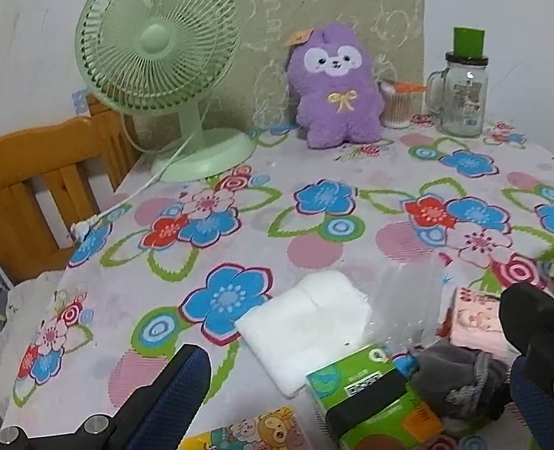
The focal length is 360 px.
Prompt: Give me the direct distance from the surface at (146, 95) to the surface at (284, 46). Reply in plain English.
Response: The surface at (284, 46) lies at a distance from the surface at (146, 95) of about 29.5 centimeters.

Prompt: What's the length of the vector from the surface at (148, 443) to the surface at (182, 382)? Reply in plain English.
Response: The vector from the surface at (148, 443) to the surface at (182, 382) has a length of 2.5 centimeters.

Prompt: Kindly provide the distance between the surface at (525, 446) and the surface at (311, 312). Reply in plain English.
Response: The segment joining the surface at (525, 446) and the surface at (311, 312) has a length of 17.2 centimeters.

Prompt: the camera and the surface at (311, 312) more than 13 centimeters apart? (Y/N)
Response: Y

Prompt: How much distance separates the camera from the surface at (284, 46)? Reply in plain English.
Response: Along the camera's viewing axis, the surface at (284, 46) is 60.2 centimeters out.

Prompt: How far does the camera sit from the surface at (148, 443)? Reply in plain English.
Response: The range from the camera to the surface at (148, 443) is 7.6 centimeters.

